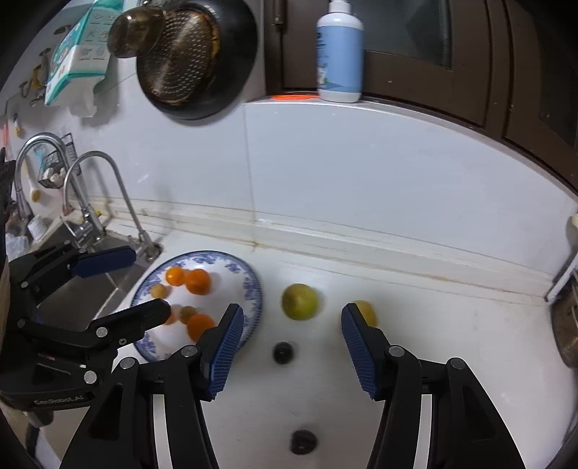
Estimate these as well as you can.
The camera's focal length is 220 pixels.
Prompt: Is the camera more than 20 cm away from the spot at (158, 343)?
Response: Yes

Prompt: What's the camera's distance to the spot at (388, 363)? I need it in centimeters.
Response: 6.9 cm

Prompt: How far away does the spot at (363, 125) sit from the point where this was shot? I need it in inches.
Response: 9.2 in

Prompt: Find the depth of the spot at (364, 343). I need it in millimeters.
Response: 80 mm

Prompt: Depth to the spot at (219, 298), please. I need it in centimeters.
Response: 30.9 cm

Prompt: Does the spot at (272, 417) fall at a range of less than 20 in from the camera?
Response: Yes

